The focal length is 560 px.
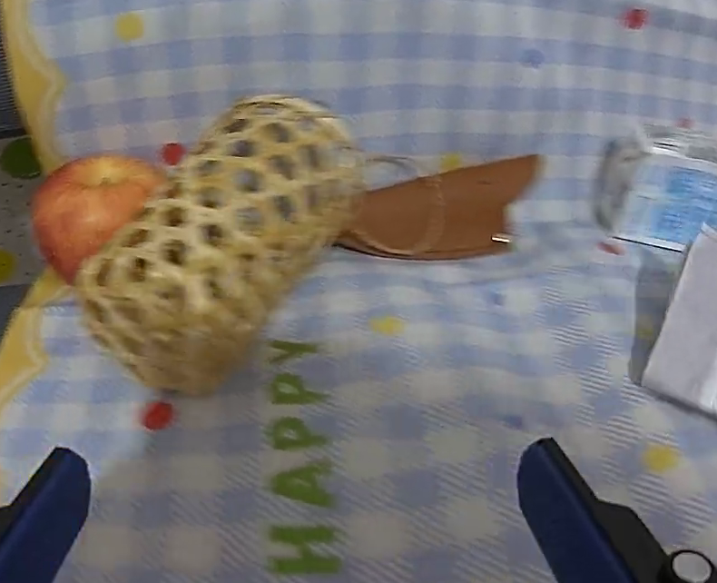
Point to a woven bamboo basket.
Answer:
[219, 243]

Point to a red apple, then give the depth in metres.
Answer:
(87, 221), 0.245 metres

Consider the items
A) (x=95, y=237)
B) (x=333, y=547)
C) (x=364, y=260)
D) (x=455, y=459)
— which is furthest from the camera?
(x=364, y=260)

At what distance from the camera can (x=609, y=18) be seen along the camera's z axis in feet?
0.975

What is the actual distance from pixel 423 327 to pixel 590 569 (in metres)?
0.171

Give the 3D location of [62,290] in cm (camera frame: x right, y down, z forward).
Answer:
(-16.2, -0.1, 27.7)

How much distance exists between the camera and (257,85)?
27.6 centimetres

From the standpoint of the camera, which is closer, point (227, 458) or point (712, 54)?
point (227, 458)

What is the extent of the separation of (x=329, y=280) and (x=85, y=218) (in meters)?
0.125

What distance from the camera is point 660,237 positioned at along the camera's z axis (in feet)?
1.067

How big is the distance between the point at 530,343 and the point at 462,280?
5.8 cm

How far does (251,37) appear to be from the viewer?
0.260m

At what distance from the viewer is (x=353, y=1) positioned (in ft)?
0.842

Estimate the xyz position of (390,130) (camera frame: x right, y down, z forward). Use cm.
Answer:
(1.9, -9.0, 30.5)

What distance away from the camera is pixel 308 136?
0.817ft

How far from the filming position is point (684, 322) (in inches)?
9.14

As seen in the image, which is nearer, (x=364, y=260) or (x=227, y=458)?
(x=227, y=458)

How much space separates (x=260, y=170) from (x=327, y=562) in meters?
0.153

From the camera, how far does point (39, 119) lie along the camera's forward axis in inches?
10.46
